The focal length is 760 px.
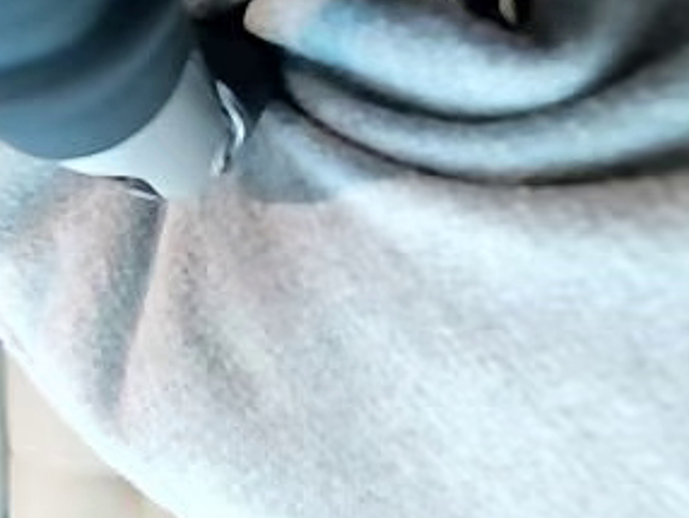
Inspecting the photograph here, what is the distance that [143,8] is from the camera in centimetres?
7.2

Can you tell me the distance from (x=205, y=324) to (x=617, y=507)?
60mm

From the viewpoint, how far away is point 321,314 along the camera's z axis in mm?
109

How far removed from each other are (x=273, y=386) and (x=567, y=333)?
0.039 meters

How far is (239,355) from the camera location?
0.367ft

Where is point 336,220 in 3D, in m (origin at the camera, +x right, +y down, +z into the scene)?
(-0.001, -0.005, 0.105)

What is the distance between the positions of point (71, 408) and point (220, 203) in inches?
1.49

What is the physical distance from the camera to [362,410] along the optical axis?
111 mm

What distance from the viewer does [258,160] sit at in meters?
0.109

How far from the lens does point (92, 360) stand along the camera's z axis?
0.109 metres

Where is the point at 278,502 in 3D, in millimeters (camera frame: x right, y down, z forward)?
(-10, 35, 114)

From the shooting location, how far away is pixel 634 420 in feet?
0.372

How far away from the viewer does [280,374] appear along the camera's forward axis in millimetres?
112

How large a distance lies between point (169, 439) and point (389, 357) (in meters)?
0.033

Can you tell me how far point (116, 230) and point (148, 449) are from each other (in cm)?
3.2

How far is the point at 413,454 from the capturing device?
0.112 m

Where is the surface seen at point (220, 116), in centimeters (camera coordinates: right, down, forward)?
(-1.7, -2.0, 10.5)
